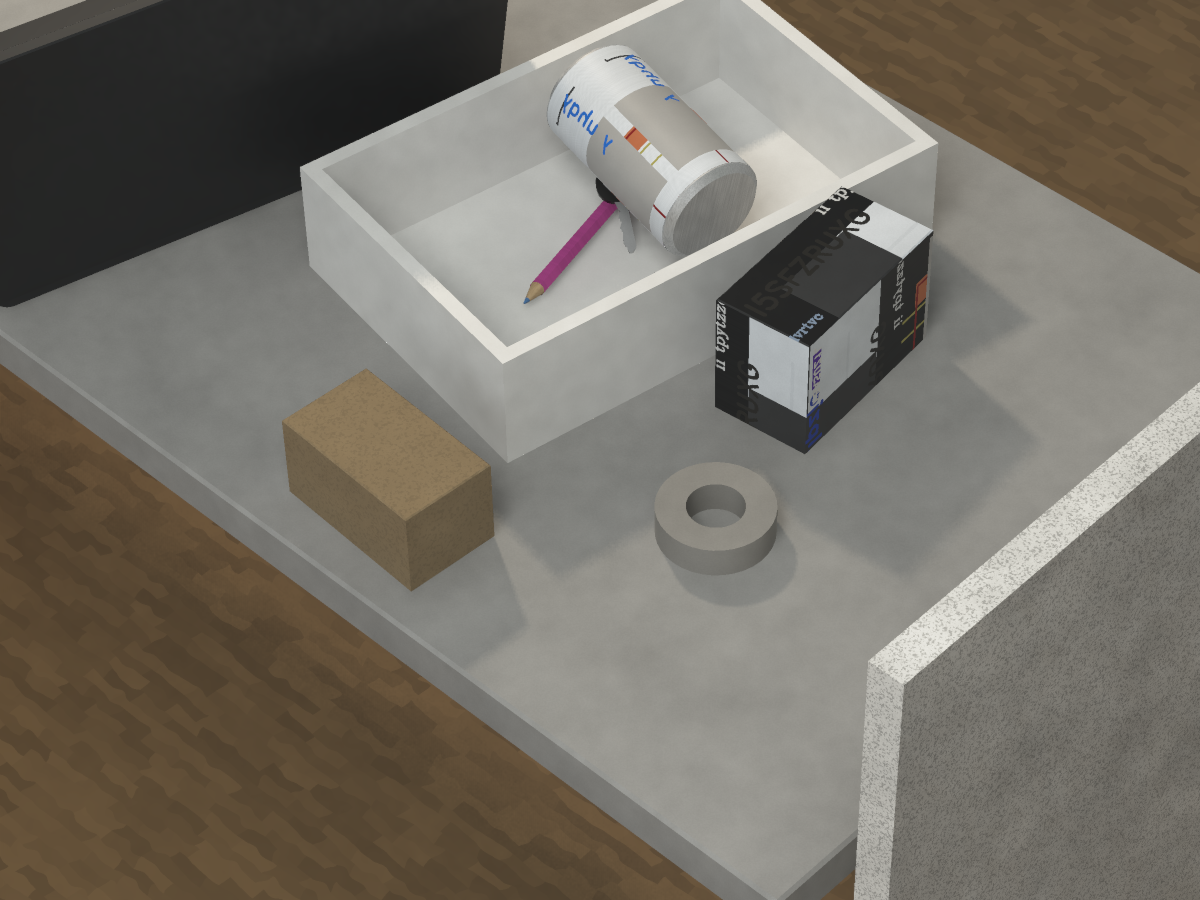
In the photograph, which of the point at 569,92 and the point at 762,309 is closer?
the point at 762,309

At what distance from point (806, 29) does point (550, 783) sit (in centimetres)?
105.2

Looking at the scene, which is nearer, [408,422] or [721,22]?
[408,422]

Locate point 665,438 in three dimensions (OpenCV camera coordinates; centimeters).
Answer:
(3.6, -0.6, 189.5)

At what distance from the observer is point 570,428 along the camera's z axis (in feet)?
6.233

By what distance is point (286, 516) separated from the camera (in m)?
1.858

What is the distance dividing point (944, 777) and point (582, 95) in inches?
22.41

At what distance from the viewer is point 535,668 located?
177.9cm

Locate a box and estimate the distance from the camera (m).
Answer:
(822,319), 1.841 m

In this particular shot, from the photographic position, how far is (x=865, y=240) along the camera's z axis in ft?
6.183

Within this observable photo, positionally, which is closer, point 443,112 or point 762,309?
point 762,309

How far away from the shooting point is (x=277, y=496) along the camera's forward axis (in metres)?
1.869

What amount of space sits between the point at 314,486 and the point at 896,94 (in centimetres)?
182.7

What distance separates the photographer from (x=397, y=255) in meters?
1.892

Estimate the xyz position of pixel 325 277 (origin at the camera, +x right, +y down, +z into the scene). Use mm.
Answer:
(-158, -99, 1986)

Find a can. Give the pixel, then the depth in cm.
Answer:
[651, 149], 193.7 cm

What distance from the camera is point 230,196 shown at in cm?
201.0

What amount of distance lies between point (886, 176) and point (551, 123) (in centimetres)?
19.9

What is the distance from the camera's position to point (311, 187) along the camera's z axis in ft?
6.380
